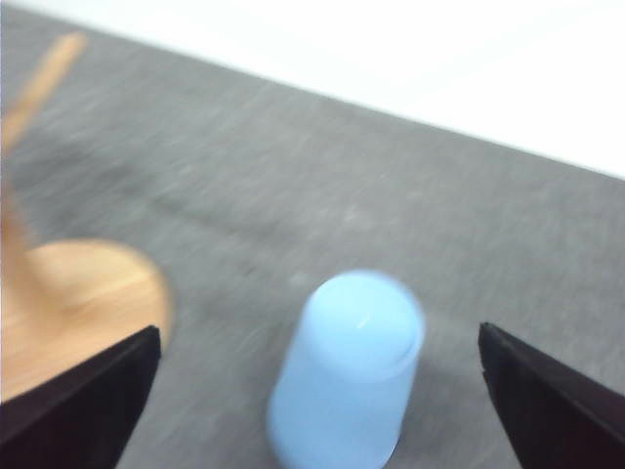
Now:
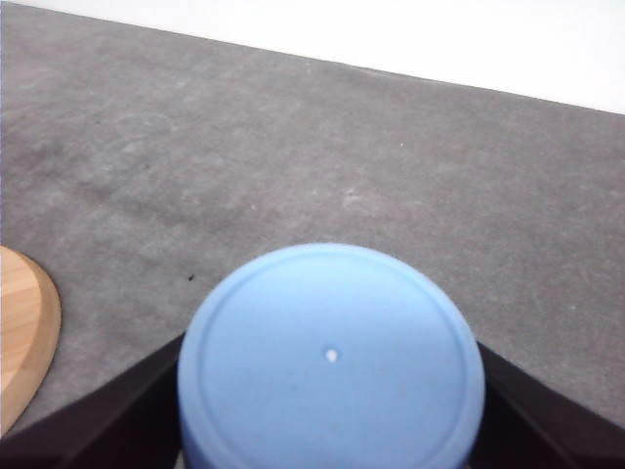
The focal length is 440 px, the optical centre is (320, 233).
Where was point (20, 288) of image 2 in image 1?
[144, 277]
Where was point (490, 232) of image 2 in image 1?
[442, 243]
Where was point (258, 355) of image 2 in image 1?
[345, 319]
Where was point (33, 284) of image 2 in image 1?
[151, 275]
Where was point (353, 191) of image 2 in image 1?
[352, 210]
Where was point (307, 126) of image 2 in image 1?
[315, 156]
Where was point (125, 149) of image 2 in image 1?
[182, 171]
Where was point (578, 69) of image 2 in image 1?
[512, 120]
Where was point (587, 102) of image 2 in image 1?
[517, 143]
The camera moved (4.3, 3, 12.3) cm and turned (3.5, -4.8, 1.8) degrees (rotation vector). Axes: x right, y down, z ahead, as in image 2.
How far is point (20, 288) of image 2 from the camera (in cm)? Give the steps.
Same point in image 1: (144, 277)
Lens distortion: small
Corrected for the turn = (144, 277) rotated by (-3.5, 4.8, -1.8) degrees = (186, 308)
Disparity in x = 186 - 20 = 166 px
Pixels from centre = 186 - 320 = -134 px
Depth = (focal length · move right - pixels from centre · move ahead) / disparity = (440 · 4.3 - (-134) · 12.3) / 166 = (1892 - (-1648.2)) / 166 = 3540.2 / 166 = 21.3 cm
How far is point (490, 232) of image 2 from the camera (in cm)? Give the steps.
Same point in image 1: (442, 243)
Lens distortion: small
Corrected for the turn = (442, 243) rotated by (-3.5, 4.8, -1.8) degrees = (484, 266)
Disparity in y = 266 - 232 = 34 px
Pixels from centre = 266 - 233 = 33 px
Depth = (focal length · move down - pixels from centre · move ahead) / disparity = (440 · 3 - 33 · 12.3) / 34 = (1320 - 405.9) / 34 = 914.1 / 34 = 26.9 cm
